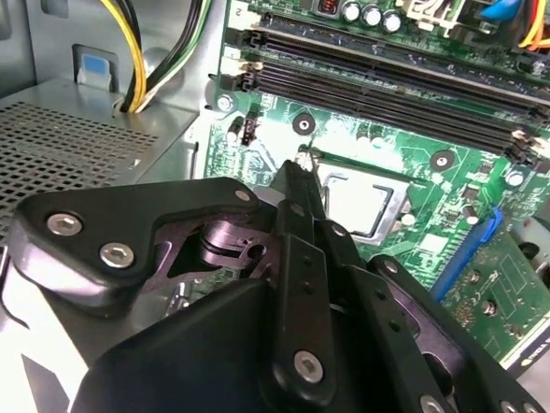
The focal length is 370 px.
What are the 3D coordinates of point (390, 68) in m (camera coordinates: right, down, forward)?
(0.053, -0.063, 0.169)

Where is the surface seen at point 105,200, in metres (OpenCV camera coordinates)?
(-0.038, -0.001, 0.082)

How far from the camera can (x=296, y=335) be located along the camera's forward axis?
0.229 ft

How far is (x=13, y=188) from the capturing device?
12.4cm

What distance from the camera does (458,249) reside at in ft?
0.737

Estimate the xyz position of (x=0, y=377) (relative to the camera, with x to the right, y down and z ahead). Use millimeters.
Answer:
(-76, 47, 99)

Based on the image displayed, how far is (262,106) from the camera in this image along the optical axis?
0.195 meters

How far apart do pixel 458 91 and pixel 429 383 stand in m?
0.145

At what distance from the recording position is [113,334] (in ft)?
0.212

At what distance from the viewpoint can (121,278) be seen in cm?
6.6

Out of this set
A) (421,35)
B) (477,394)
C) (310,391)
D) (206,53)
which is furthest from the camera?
(206,53)

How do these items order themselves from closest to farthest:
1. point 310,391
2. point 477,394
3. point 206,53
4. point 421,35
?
point 310,391, point 477,394, point 421,35, point 206,53

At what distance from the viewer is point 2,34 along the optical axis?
0.601ft

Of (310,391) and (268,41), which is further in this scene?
(268,41)

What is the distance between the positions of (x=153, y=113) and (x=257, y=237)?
4.64 inches

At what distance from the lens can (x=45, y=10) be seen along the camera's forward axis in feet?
0.628

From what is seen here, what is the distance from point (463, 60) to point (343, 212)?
96mm

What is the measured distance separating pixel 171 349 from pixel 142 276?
15 mm

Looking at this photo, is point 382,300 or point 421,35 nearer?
point 382,300

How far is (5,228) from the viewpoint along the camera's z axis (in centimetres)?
10.8

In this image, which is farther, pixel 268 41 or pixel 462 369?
pixel 268 41

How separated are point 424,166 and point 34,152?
0.185 meters
